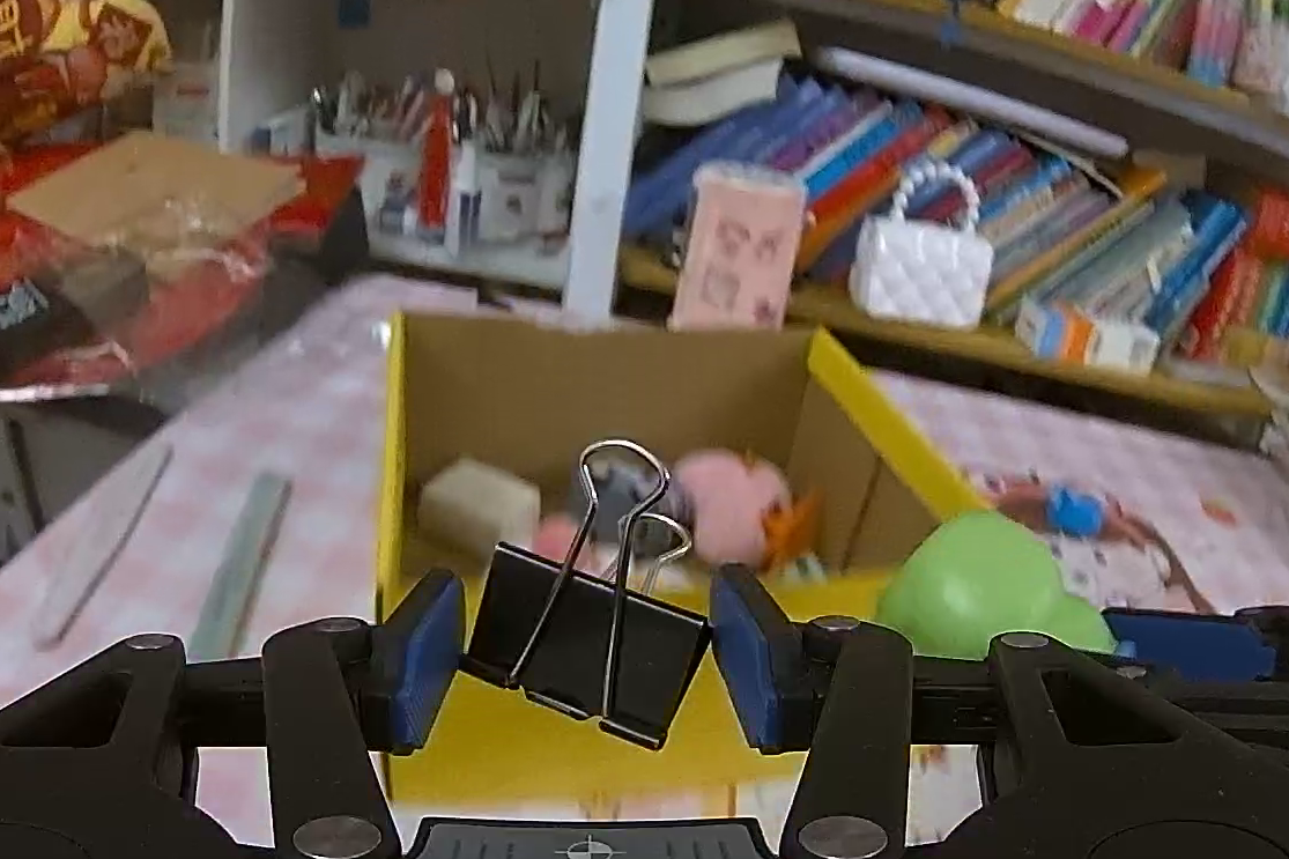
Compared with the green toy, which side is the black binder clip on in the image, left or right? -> left
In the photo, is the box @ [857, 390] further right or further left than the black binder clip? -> right
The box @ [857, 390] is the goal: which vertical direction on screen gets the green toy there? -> up
